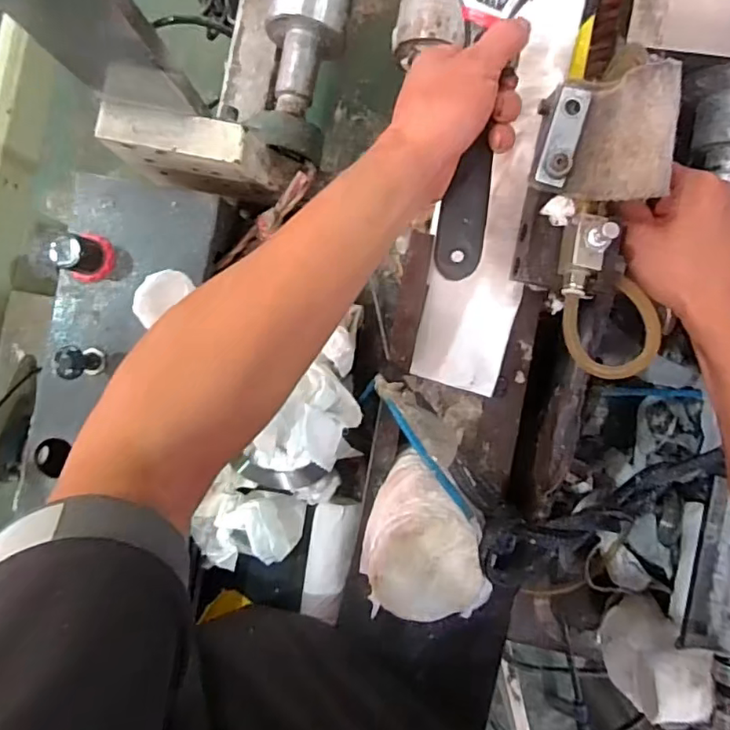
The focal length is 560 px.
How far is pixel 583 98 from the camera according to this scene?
365mm

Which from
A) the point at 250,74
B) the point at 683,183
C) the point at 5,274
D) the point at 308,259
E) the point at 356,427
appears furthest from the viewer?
the point at 5,274

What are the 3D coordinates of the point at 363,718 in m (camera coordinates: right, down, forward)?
(0.000, 0.203, 0.334)

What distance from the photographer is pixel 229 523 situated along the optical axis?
0.48 metres

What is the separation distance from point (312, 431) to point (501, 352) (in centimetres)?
16.3

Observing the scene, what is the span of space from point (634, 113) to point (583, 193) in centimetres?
6.1

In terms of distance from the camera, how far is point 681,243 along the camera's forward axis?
0.35 m

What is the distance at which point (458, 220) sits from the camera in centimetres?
35.0

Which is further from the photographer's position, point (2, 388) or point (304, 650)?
point (2, 388)

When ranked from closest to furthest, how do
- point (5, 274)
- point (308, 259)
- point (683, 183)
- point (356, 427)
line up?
point (308, 259)
point (683, 183)
point (356, 427)
point (5, 274)

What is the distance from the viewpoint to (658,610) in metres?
0.60

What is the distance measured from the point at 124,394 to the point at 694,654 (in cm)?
50.4

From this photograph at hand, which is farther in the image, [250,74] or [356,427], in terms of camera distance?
[250,74]

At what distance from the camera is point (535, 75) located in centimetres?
42.6

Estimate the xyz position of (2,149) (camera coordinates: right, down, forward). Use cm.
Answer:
(-41.3, -24.7, 63.2)

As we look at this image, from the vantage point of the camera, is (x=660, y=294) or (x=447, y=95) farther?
(x=660, y=294)

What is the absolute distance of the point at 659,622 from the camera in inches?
22.75

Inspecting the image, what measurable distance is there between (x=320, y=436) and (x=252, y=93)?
0.33 metres

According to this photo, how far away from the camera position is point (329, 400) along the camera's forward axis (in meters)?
0.48

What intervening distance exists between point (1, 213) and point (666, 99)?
27.11 inches

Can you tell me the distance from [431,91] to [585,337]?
0.21 m

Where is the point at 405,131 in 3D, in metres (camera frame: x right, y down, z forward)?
(0.024, -0.136, 0.318)

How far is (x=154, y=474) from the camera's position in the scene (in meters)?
0.26
